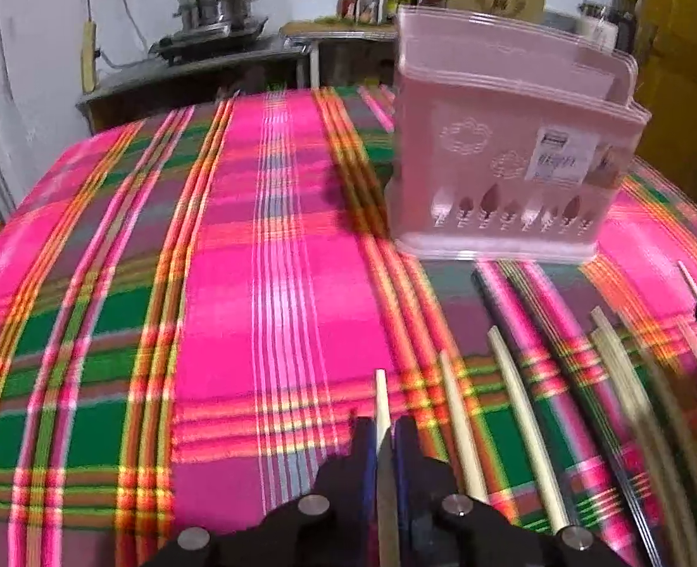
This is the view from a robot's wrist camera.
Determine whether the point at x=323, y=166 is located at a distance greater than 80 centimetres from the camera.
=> Nope.
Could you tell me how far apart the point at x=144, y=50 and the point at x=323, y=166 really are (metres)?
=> Straight line: 1.465 metres.
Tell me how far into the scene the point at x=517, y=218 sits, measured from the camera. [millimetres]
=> Around 215 millimetres.
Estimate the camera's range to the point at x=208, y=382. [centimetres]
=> The camera is 16.8 centimetres from the point at x=208, y=382.
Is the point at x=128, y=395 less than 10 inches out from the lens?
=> Yep.
